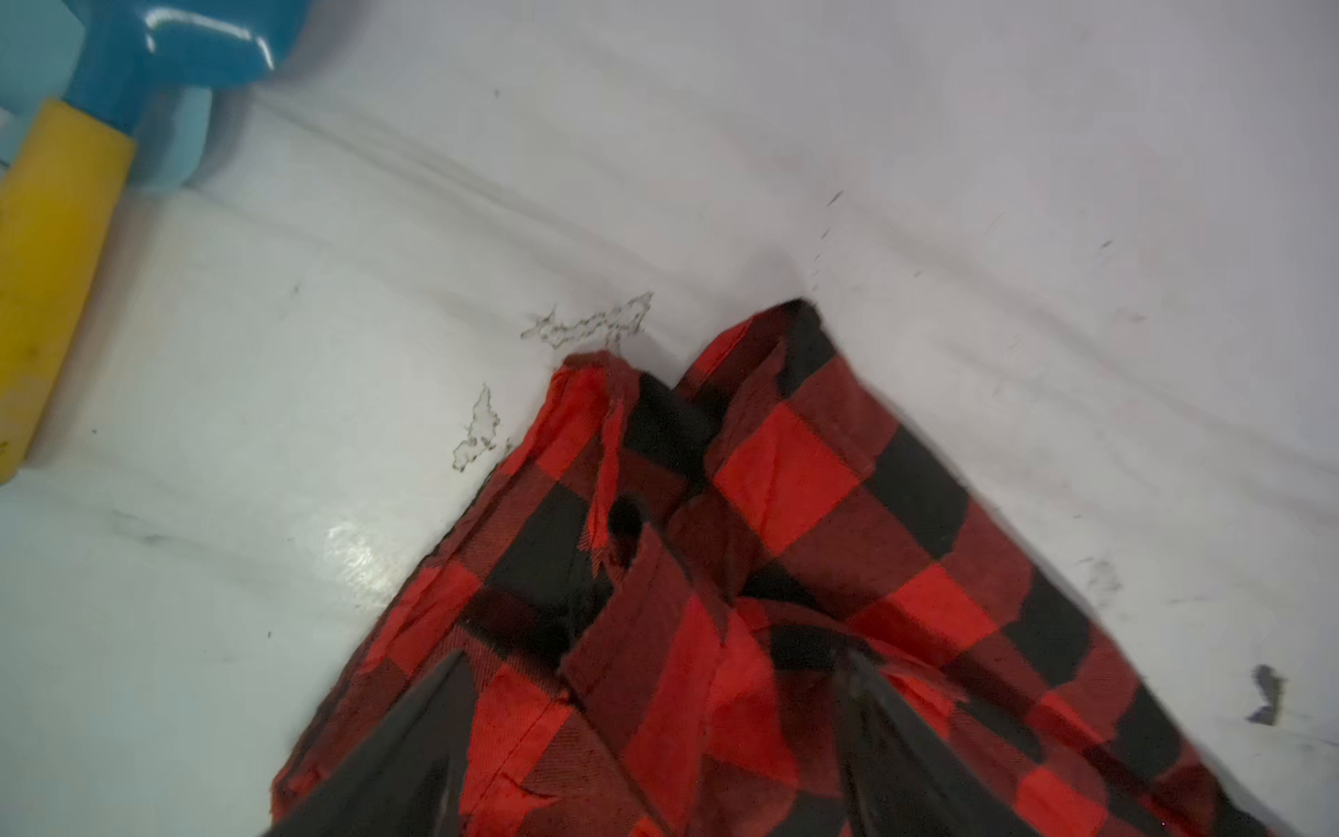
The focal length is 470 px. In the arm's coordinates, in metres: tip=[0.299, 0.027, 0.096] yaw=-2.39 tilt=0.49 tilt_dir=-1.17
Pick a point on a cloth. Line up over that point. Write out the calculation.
Cloth: pixel (783, 471)
Going straight down, the gripper lands at: (618, 560)
Error right in the picture ≈ 0.056 m
Error up in the picture ≈ 0.031 m
Picture right, in the arm's axes = (cos(yaw), sin(yaw)) = (cos(-2.39), sin(-2.39)) = (-0.731, -0.683)
Picture up, in the arm's axes = (-sin(yaw), cos(yaw)) = (0.683, -0.731)
Move = error right * picture right + error up * picture up = 0.056 * (-0.731, -0.683) + 0.031 * (0.683, -0.731) = (-0.020, -0.061) m
Target = tip + move = (0.299, 0.027) + (-0.020, -0.061) = (0.279, -0.034) m
Distance to move = sqrt((-0.020)^2 + (-0.061)^2) = 0.064 m
Lined up before moving (within 0.02 m)? 0.064 >= 0.02, so no
